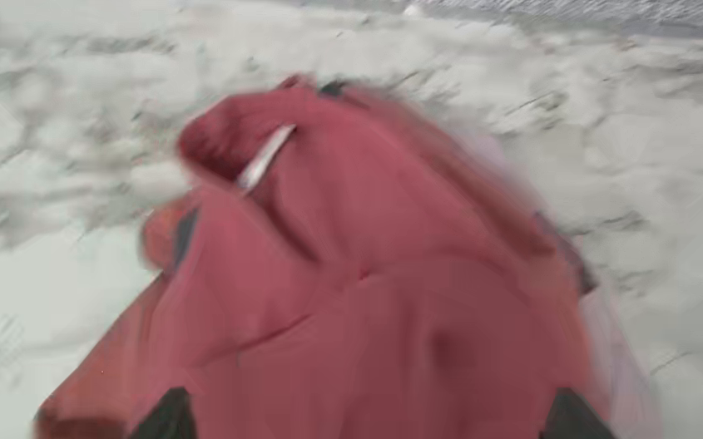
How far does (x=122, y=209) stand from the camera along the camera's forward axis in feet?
1.206

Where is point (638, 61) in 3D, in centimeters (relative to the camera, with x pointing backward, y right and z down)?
(-43.0, 23.5, -12.1)

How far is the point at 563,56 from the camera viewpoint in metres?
0.433

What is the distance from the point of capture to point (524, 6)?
0.473 m

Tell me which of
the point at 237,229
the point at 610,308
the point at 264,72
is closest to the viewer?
the point at 237,229

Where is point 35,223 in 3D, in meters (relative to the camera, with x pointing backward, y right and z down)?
(-0.364, -0.196, -0.001)

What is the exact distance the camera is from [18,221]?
1.193 feet

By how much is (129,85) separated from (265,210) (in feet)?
0.703

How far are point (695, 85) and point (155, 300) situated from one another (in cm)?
41.2

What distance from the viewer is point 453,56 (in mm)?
433

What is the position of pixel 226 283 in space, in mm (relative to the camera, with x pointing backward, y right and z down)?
(-264, -56, 24)

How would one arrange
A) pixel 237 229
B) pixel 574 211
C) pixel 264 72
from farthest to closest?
pixel 264 72
pixel 574 211
pixel 237 229

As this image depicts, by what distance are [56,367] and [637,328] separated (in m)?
0.320

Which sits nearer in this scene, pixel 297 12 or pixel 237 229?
pixel 237 229

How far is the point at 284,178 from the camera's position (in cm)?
27.8

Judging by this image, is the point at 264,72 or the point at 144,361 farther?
the point at 264,72

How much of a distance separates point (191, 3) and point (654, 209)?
39.1 centimetres

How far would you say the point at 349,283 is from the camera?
25.9 cm

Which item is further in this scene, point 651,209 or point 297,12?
point 297,12

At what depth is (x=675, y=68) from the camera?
0.427 metres

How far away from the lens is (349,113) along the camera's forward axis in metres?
0.274

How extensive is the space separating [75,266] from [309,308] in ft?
0.565

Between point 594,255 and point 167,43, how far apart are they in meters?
0.349
